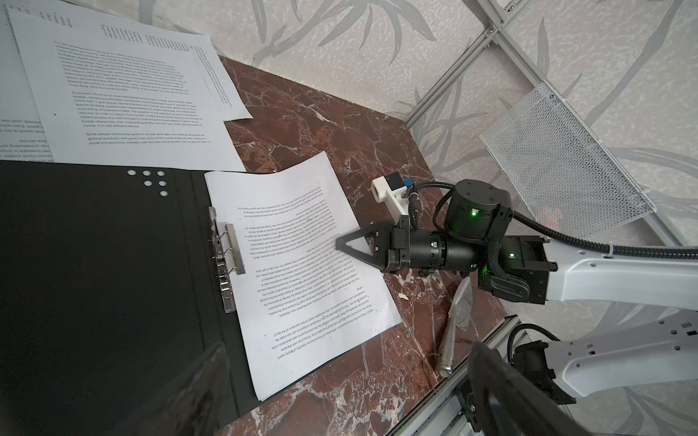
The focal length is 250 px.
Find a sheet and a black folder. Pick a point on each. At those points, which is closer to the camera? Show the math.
Sheet: pixel (313, 302), depth ~ 37.2 cm
Black folder: pixel (112, 314), depth ~ 24.2 cm
Compare the depths: 24.2 < 37.2
Closer to the camera: black folder
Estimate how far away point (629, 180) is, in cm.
53.8
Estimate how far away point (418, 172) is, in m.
0.804
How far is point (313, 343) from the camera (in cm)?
34.4
